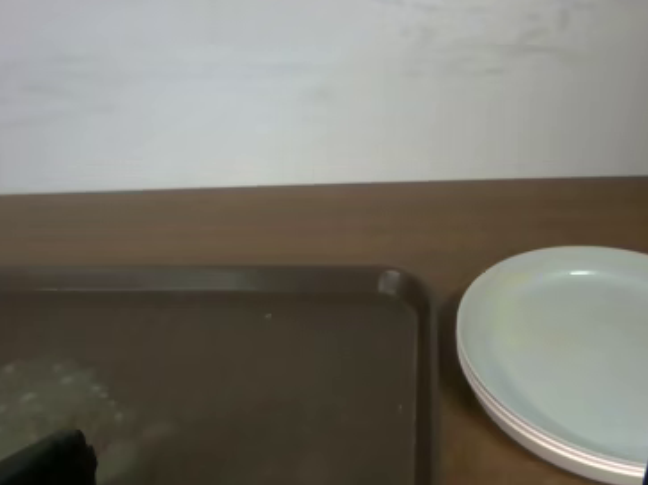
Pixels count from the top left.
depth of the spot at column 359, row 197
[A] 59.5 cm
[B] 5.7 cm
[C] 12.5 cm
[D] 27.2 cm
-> A
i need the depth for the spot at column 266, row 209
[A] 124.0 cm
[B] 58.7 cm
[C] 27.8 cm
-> B
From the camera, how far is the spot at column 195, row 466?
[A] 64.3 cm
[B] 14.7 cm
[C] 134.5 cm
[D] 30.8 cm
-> D
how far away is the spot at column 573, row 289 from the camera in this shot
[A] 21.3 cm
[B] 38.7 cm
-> B
